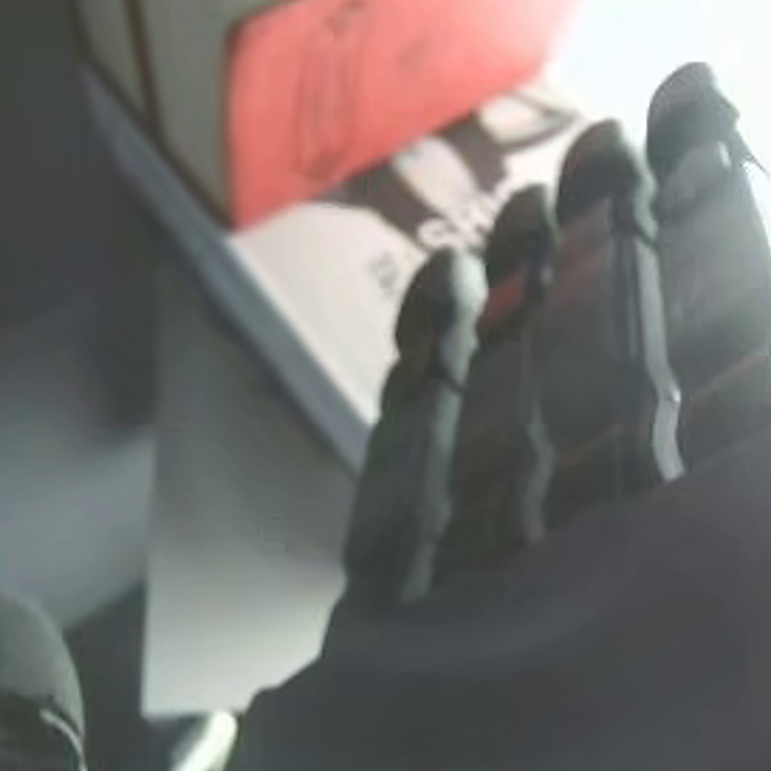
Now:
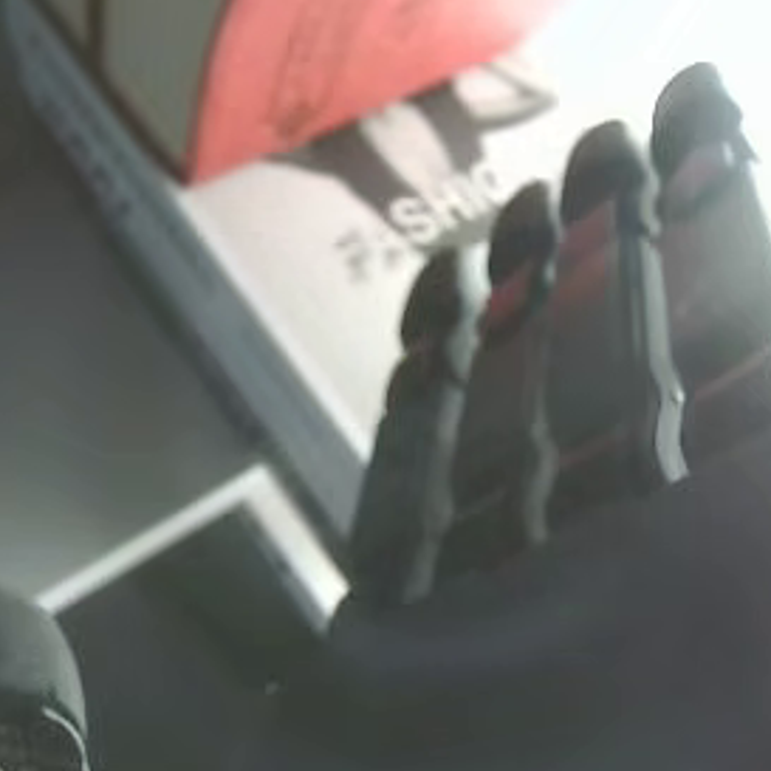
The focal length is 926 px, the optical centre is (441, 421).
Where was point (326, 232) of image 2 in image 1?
[361, 260]
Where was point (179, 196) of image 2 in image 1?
[230, 241]
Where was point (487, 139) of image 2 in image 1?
[511, 160]
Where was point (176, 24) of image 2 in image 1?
[200, 100]
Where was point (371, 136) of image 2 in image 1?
[401, 170]
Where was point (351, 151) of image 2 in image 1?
[383, 185]
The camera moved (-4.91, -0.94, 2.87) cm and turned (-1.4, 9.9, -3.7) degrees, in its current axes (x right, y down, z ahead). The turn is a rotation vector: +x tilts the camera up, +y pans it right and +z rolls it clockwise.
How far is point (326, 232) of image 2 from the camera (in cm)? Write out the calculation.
In image 1: (361, 260)
Lens distortion: small
With the camera's turn undone = (361, 260) rotated by (1.4, -9.9, 3.7) degrees = (207, 221)
Parallax in x = 207 - 326 = -119 px
Pixels from centre = 207 - 441 = -234 px
Depth = (focal length * move right - pixels from centre * move ahead) / parallax = (926 * (-4.91) - (-234) * 2.87) / (-119) = (-4546.66 - (-671.58)) / (-119) = -3875.08 / (-119) = 32.6 cm
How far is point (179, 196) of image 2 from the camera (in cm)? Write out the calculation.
In image 1: (230, 241)
Lens distortion: small
With the camera's turn undone = (230, 241) rotated by (1.4, -9.9, 3.7) degrees = (65, 187)
Parallax in x = 65 - 179 = -114 px
Pixels from centre = 65 - 441 = -376 px
Depth = (focal length * move right - pixels from centre * move ahead) / parallax = (926 * (-4.91) - (-376) * 2.87) / (-114) = (-4546.66 - (-1079.12)) / (-114) = -3467.54 / (-114) = 30.4 cm
